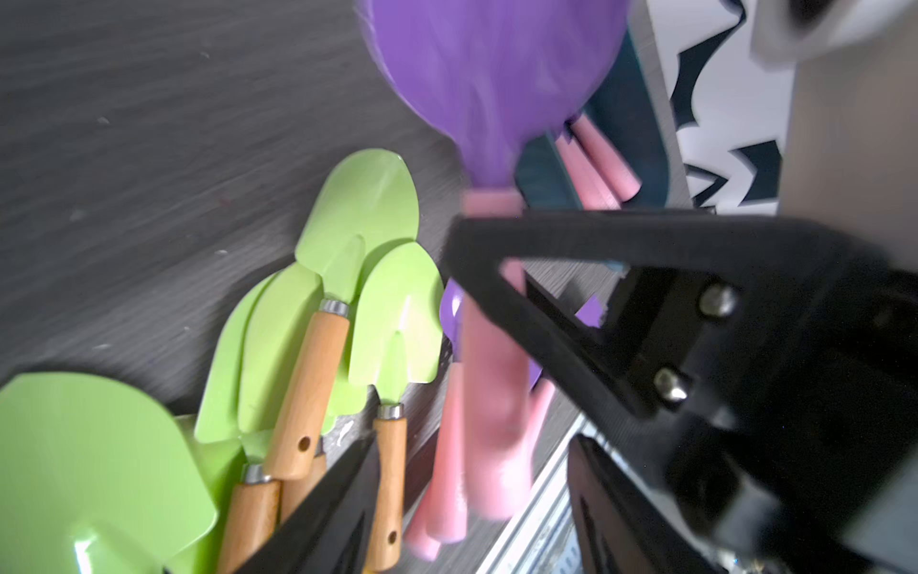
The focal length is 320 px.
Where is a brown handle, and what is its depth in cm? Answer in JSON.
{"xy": [298, 431], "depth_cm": 16.1}
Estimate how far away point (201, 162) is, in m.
0.17
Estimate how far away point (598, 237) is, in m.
0.07
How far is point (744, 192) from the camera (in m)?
0.56
